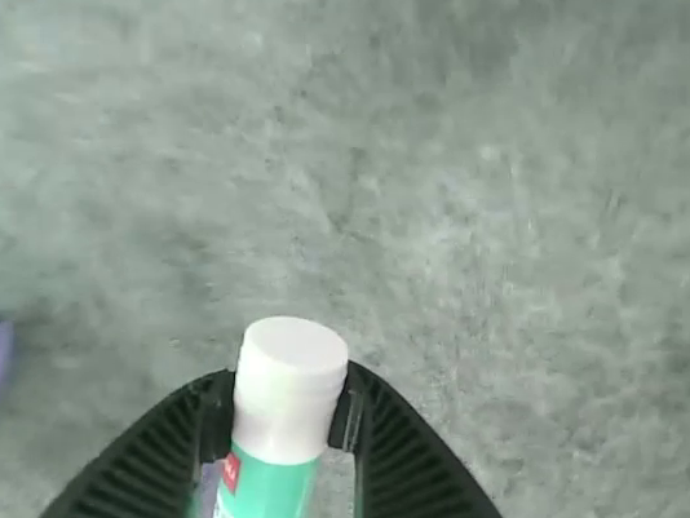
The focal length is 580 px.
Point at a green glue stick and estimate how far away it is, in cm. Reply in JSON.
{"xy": [293, 362], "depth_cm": 11.8}
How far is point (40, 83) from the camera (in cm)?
18.9
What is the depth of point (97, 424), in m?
0.233
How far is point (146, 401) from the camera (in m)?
0.228
